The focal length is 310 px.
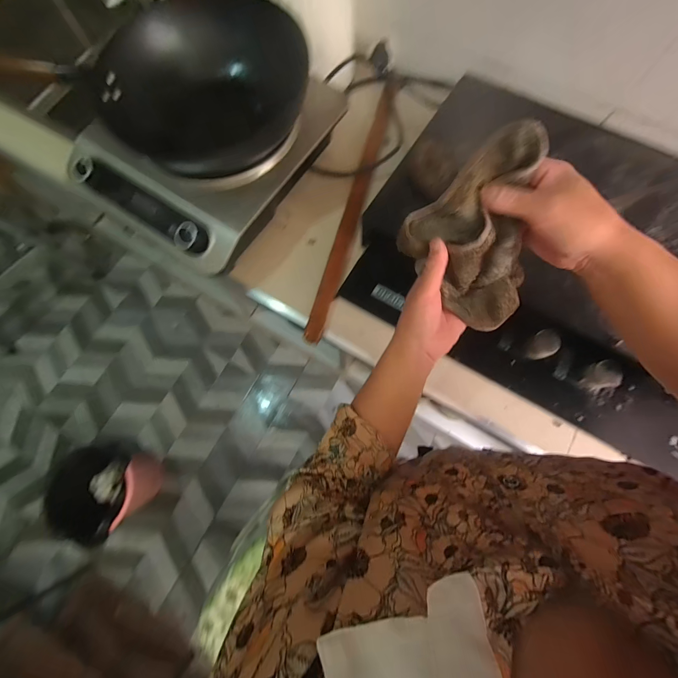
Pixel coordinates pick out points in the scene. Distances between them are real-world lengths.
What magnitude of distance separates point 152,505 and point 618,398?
1.374 metres

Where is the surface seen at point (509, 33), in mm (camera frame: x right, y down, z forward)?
(281, -503, 508)

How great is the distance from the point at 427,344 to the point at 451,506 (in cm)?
14.5

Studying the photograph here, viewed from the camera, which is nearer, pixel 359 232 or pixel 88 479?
pixel 359 232

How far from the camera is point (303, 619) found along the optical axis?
168 millimetres

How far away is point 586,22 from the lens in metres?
0.463

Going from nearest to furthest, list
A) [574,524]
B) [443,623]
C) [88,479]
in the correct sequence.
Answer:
[443,623] → [574,524] → [88,479]

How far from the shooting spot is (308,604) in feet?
0.575

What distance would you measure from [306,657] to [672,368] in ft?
1.156

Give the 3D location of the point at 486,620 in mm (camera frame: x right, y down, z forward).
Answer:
(70, 134, 147)

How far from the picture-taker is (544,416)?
0.469m

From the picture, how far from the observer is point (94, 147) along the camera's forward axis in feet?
1.626

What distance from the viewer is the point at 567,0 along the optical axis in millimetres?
452

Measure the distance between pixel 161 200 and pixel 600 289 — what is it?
577mm

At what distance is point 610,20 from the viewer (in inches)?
17.83

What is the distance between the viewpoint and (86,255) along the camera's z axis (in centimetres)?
143.0

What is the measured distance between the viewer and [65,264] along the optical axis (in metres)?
1.366

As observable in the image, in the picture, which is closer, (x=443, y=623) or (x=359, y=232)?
(x=443, y=623)

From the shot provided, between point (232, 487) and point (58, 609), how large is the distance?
65.9 centimetres

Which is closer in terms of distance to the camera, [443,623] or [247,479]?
[443,623]

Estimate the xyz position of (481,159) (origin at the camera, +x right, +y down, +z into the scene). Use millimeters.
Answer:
(118, -149, 255)

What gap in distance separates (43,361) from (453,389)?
157.8cm

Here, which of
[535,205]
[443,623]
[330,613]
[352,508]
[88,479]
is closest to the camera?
[443,623]
